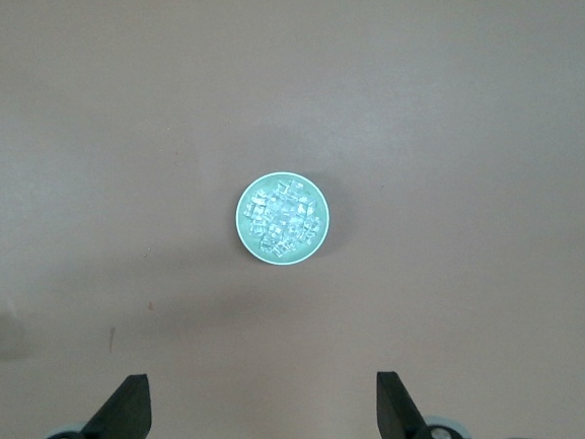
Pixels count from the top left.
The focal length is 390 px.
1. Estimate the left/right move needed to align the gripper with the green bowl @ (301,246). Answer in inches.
I'd say 1.3 in right.
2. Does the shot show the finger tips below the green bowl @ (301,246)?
Yes.
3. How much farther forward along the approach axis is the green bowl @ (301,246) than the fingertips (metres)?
0.431 m or so.
